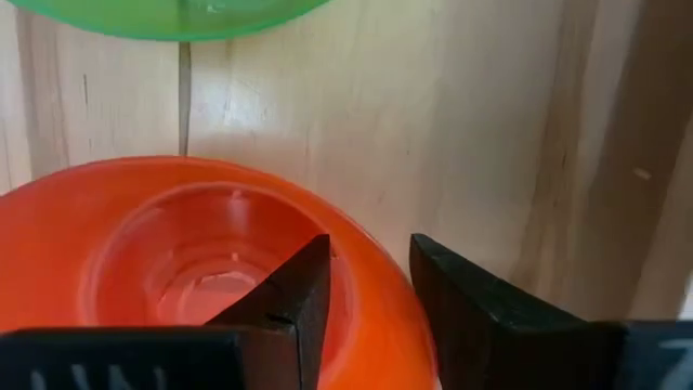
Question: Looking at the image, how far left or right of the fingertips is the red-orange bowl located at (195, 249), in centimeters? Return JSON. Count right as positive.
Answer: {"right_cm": -5.9}

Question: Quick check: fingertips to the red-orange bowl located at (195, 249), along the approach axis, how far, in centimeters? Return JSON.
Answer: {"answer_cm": 0.5}

